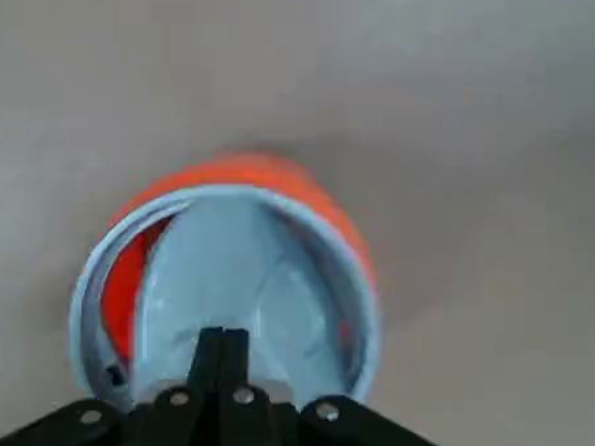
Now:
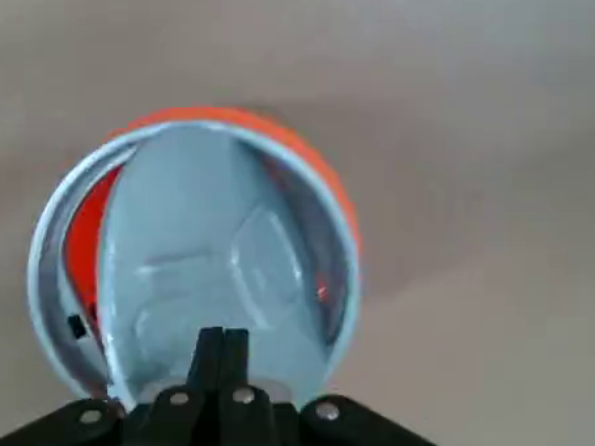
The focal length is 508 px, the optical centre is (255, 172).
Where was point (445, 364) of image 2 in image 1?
[456, 386]
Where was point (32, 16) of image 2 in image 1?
[51, 69]
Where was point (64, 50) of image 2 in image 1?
[82, 100]
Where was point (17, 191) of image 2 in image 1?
[42, 234]
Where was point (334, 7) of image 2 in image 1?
[336, 50]
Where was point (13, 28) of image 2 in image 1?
[34, 81]
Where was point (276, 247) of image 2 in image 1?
[292, 301]
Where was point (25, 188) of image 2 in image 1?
[49, 231]
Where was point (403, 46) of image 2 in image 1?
[403, 84]
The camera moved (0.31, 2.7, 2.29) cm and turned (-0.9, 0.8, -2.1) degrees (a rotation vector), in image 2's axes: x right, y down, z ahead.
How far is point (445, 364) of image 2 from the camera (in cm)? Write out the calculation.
Match in image 1: (456, 386)
Lens distortion: small
Without the rotation = (456, 386) rotated by (0.9, -0.8, 2.1) degrees = (439, 383)
Disparity in y = 383 − 364 = 19 px
Pixels from centre = 383 − 172 = 211 px
Depth = (focal length × move down − pixels from centre × move ahead) / disparity = (508 × 2.7 − 211 × 2.29) / 19 = (1371.6 − 483.19) / 19 = 888.41 / 19 = 46.8 cm
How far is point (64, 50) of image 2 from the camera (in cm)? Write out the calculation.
Match in image 1: (82, 100)
Lens distortion: small
Without the rotation = (82, 100) rotated by (0.9, -0.8, 2.1) degrees = (77, 85)
Disparity in y = 85 − 50 = 35 px
Pixels from centre = 85 − 172 = -87 px
Depth = (focal length × move down − pixels from centre × move ahead) / disparity = (508 × 2.7 − (-87) × 2.29) / 35 = (1371.6 − (-199.23)) / 35 = 1570.83 / 35 = 44.9 cm
